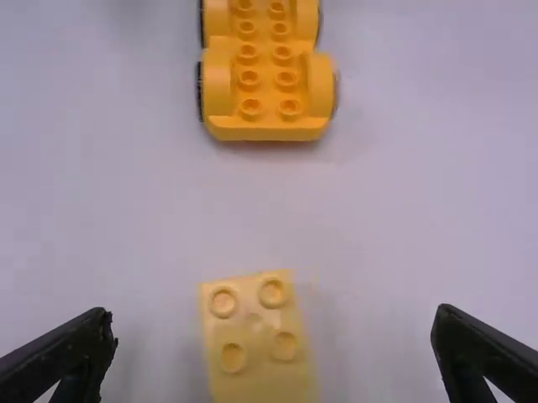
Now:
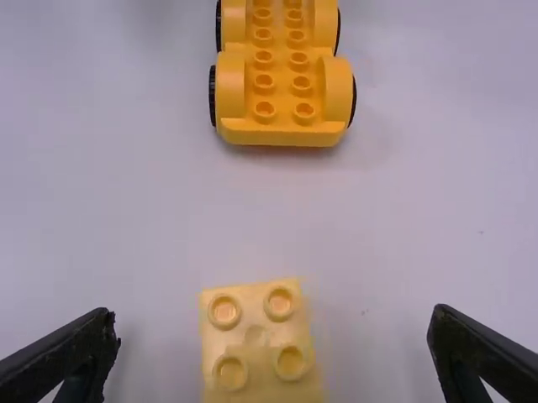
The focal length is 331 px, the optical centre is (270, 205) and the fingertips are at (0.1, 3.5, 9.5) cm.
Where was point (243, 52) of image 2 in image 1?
[227, 47]
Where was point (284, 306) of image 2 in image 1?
[276, 296]
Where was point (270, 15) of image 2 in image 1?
[252, 7]
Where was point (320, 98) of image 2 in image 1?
[304, 94]
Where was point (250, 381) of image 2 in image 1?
[249, 363]
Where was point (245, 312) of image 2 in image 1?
[242, 302]
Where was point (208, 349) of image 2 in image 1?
[210, 337]
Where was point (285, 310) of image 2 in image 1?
[277, 299]
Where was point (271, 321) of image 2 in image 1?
[265, 309]
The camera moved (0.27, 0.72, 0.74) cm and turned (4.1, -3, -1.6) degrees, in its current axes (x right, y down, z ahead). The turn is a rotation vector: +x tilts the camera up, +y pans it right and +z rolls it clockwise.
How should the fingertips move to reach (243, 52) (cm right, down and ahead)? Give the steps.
Match in image 1: (227, 47)
Lens distortion: small
With the camera's turn undone = (227, 47) rotated by (-4.1, 3, 1.6) degrees = (250, 75)
Disparity in y = 75 - 52 = 23 px
Pixels from centre = 75 - 205 = -130 px
Depth = (focal length * move down - pixels from centre * move ahead) / disparity = (331 * 0.72 - (-130) * 0.74) / 23 = (238.32 - (-96.2)) / 23 = 334.52 / 23 = 14.5 cm
Right of the camera = (x - centre x) * depth / focal length = (243 - 270) * 14.5 / 331 = -1.2 cm
Down from the camera = (y - centre y) * depth / focal length = (52 - 205) * 14.5 / 331 = -6.7 cm
Offset = (right, down, depth) - fingertips = (-1.2, -6.7, 14.5) - (0.1, 3.5, 9.5) = (-1.3, -10.2, 5.0) cm
Would the fingertips close on that exact spot? no
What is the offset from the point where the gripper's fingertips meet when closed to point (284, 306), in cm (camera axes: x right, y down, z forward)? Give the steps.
Match in image 1: (276, 296)
Lens distortion: small
With the camera's turn undone = (276, 296) rotated by (-4.1, 3, 1.6) degrees = (291, 323)
Disparity in y = 323 - 306 = 17 px
Pixels from centre = 323 - 205 = 118 px
Depth = (focal length * move down - pixels from centre * move ahead) / disparity = (331 * 0.72 - 118 * 0.74) / 17 = (238.32 - 87.32) / 17 = 151 / 17 = 8.9 cm
Right of the camera = (x - centre x) * depth / focal length = (284 - 270) * 8.9 / 331 = 0.4 cm
Down from the camera = (y - centre y) * depth / focal length = (306 - 205) * 8.9 / 331 = 2.7 cm
Offset = (right, down, depth) - fingertips = (0.4, 2.7, 8.9) - (0.1, 3.5, 9.5) = (0.3, -0.8, -0.6) cm
Would the fingertips close on that exact spot? yes
